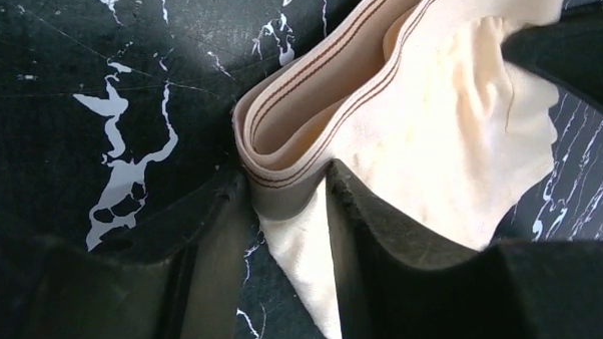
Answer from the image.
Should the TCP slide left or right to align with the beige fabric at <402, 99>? right
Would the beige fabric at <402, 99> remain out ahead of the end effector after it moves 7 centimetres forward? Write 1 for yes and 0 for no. 0
